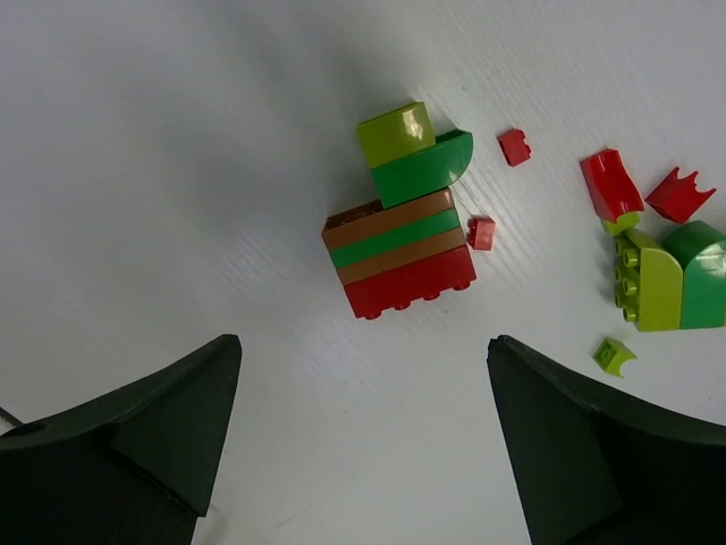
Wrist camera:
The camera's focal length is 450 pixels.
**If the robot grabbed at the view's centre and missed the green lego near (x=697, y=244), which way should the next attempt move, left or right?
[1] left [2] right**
2

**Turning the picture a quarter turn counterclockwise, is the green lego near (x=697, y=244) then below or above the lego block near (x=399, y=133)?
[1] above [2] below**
1

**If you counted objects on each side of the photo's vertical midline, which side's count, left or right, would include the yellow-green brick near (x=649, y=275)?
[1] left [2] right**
2

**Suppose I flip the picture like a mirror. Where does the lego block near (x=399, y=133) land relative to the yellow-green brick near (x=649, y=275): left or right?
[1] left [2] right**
2

